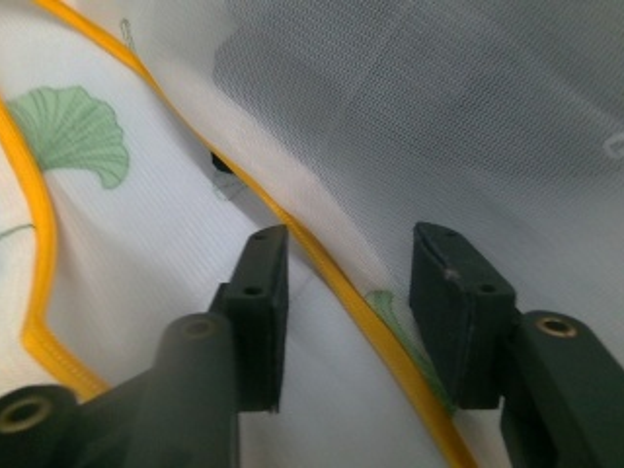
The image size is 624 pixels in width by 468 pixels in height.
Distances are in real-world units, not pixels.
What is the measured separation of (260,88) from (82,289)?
0.08m

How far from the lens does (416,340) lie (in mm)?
95

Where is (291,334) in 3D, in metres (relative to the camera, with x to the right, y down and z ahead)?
(-0.005, 0.023, 0.096)

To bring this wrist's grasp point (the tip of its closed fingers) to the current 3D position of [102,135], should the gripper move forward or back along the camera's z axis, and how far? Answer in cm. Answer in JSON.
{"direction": "forward", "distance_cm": 2.2}

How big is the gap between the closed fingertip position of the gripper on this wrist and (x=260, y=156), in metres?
0.04

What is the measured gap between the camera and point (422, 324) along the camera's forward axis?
0.09m

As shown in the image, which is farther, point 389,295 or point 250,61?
point 250,61

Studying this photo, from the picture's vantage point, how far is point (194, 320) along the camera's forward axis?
0.07 metres

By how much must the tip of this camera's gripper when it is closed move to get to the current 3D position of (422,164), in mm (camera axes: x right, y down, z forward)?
(21, -28, 6)

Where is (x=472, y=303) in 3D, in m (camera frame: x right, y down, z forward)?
(0.027, 0.012, 0.072)

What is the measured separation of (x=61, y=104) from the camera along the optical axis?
0.14 m

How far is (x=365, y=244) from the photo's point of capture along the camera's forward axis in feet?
0.34

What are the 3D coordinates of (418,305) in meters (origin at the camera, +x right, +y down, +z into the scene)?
(0.024, 0.016, 0.093)

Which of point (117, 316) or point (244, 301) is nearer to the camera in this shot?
point (244, 301)

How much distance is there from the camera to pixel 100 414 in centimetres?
5.8

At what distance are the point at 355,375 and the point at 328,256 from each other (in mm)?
29

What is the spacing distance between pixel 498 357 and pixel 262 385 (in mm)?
42

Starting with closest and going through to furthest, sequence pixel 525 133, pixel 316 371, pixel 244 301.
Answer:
pixel 244 301, pixel 316 371, pixel 525 133

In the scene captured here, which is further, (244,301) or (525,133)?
(525,133)

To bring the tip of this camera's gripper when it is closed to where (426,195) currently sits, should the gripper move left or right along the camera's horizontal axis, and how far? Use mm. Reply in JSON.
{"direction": "right", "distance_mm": 20}

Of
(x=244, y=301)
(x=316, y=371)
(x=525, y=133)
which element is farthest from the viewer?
(x=525, y=133)

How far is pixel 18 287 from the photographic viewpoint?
11.7 cm

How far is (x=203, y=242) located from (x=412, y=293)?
0.182ft

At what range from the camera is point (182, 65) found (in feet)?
0.44

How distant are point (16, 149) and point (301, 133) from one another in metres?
0.09

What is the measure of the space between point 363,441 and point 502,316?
0.129ft

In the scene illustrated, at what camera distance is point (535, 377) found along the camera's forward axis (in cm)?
6.1
